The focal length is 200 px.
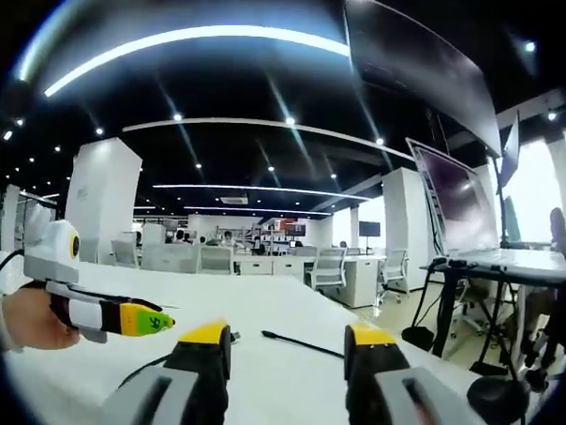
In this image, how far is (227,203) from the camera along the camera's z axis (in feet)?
16.953

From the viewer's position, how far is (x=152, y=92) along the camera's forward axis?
204.3 cm

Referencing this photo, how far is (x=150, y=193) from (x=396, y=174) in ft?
21.019

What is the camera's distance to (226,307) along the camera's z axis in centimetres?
48.4

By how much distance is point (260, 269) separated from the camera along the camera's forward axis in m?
2.357

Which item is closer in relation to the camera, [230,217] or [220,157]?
[220,157]

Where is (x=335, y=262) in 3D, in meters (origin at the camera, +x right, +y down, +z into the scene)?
(0.712, 0.672, 2.571)

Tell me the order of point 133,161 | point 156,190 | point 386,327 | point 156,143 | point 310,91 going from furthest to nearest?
point 156,190, point 156,143, point 133,161, point 310,91, point 386,327

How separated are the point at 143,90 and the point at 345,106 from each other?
10.020 feet

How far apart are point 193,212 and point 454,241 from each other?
563.2cm

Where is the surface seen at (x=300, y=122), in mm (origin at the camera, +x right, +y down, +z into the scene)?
(288, -1545, 3123)

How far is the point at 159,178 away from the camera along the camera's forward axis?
15.735 ft

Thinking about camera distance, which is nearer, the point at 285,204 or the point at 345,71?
the point at 345,71

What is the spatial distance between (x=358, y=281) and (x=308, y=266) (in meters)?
0.769

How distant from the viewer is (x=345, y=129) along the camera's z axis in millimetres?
3199

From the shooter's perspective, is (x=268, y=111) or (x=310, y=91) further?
(x=268, y=111)

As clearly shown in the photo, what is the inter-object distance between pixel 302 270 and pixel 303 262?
0.111 meters

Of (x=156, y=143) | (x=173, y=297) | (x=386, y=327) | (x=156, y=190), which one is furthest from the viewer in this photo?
(x=156, y=190)

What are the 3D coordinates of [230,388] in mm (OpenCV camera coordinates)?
(-63, 205, 157)

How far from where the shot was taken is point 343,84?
2.183 meters

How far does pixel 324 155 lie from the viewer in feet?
13.399

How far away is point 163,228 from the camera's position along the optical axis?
2.420m

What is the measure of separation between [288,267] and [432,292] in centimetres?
305.4
